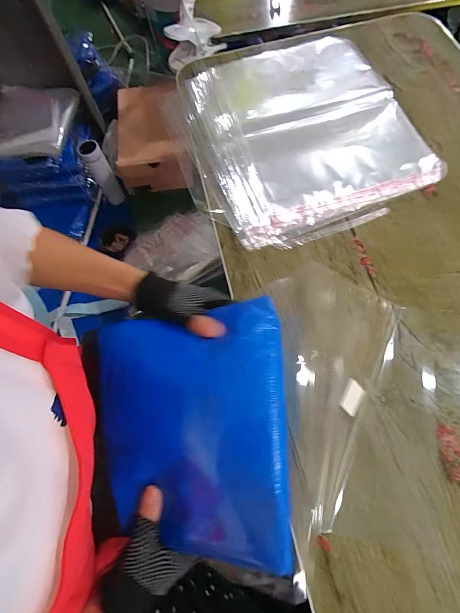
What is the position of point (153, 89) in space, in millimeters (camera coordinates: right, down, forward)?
(-277, -790, 1168)

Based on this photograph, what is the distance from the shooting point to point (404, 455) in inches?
15.76

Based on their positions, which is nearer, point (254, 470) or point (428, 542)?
point (254, 470)

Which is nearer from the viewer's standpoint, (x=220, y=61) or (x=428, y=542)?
(x=428, y=542)

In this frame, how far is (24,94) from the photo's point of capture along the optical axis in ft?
3.512

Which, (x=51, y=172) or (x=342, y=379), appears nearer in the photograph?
(x=342, y=379)

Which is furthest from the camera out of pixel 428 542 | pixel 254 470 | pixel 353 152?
pixel 353 152

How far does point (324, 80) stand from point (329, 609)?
85.6 centimetres

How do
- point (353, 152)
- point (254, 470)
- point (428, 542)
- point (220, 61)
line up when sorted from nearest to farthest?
point (254, 470) → point (428, 542) → point (353, 152) → point (220, 61)

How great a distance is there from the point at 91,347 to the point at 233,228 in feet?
0.962

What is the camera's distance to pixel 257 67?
69.5 centimetres

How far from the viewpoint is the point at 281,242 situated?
527 mm

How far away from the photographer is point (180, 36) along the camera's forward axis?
29.31 inches

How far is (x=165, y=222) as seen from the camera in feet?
3.721

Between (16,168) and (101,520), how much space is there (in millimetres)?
1021

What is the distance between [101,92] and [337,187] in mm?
1138

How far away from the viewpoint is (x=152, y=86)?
118.0 cm

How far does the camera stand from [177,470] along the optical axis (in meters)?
0.313

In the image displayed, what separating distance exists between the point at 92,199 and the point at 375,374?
1.052 meters

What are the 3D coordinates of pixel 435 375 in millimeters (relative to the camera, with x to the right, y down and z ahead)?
(277, 93, 432)

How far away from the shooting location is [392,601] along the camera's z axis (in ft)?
1.146

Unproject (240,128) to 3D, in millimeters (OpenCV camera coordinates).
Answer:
(20, -342, 617)

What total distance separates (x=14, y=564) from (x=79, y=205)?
1126 mm
